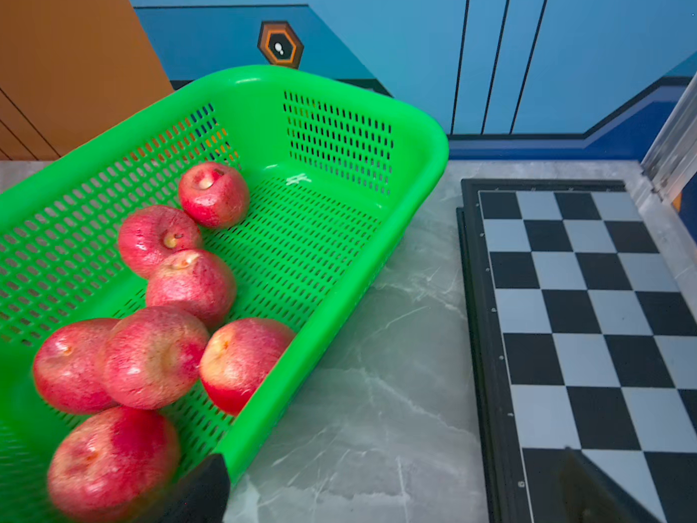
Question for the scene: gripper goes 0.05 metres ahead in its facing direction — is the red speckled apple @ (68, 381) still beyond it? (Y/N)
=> Y
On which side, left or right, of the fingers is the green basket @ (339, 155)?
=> Confirmed: left.
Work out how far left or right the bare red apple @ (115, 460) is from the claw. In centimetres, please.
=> Best guess: 15.6 centimetres to the left.
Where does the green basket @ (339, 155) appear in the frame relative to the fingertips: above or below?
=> In the frame, the green basket @ (339, 155) is above the fingertips.
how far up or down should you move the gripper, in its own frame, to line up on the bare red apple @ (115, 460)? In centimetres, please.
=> In the gripper's own frame, the vertical correction needed to align with the bare red apple @ (115, 460) is 8.0 centimetres down.
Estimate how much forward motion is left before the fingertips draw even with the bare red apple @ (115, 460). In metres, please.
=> About 0.062 metres.
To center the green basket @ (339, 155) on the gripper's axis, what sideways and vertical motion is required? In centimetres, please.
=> To center the green basket @ (339, 155) on the tool axis, the gripper moves 6.1 centimetres to the left and 3.7 centimetres up.
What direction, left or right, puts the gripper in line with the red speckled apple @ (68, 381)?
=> Hmm, left.
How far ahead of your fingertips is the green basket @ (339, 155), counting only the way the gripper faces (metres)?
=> Around 0.313 metres forward.
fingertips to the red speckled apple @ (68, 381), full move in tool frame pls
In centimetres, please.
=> Move 20.8 centimetres to the left, 6.2 centimetres down and 10.0 centimetres forward.
